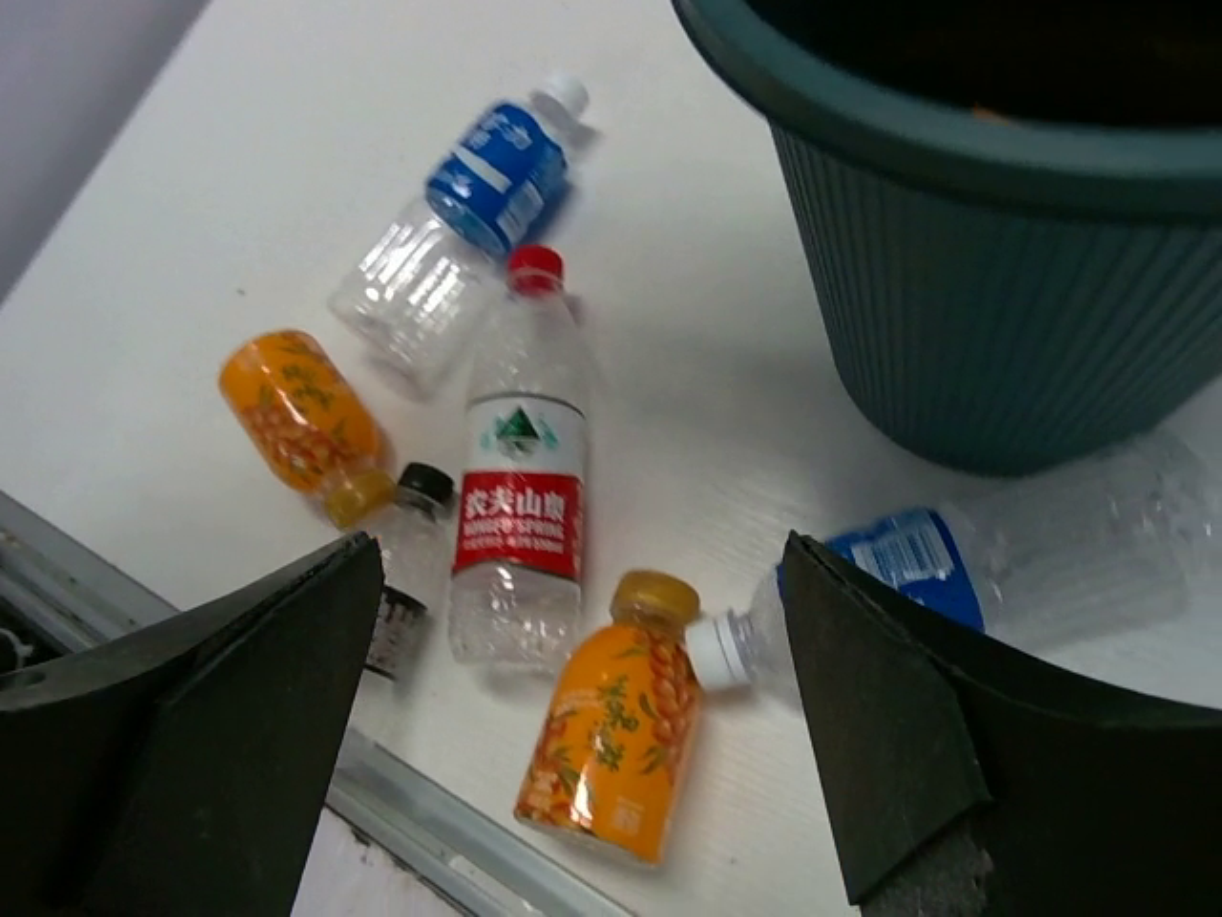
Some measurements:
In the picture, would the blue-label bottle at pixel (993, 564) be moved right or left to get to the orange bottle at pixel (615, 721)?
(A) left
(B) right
(A)
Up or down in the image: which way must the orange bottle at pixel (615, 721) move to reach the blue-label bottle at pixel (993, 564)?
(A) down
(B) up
(B)
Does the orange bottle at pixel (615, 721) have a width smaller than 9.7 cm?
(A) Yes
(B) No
(A)
